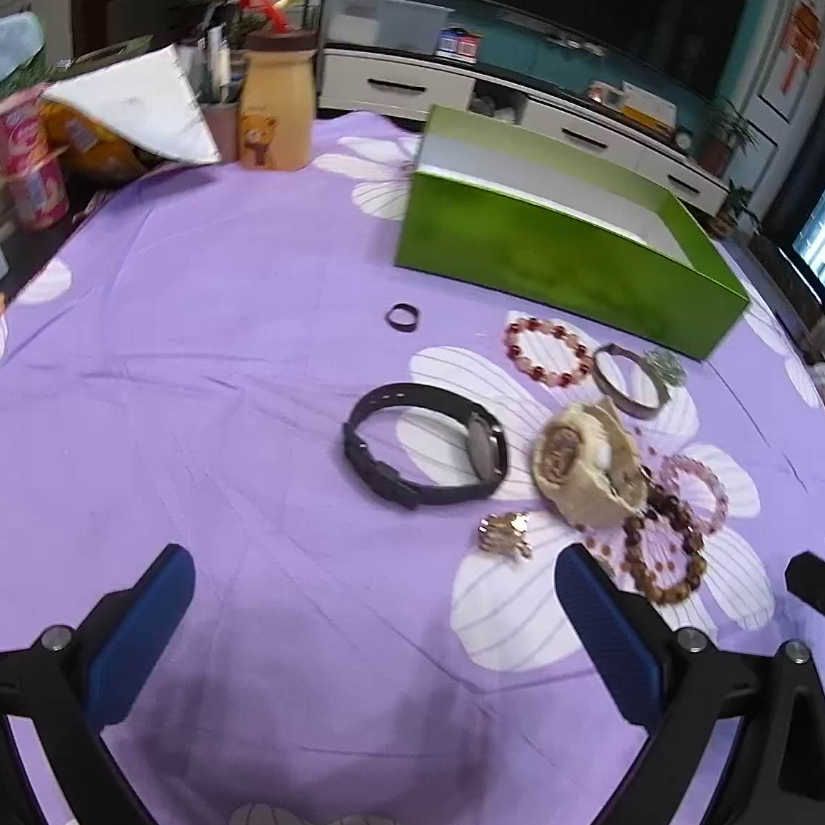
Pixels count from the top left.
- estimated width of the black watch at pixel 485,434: 7.0 centimetres
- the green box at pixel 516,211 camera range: 23.8 centimetres
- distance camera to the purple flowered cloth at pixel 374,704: 14.1 centimetres
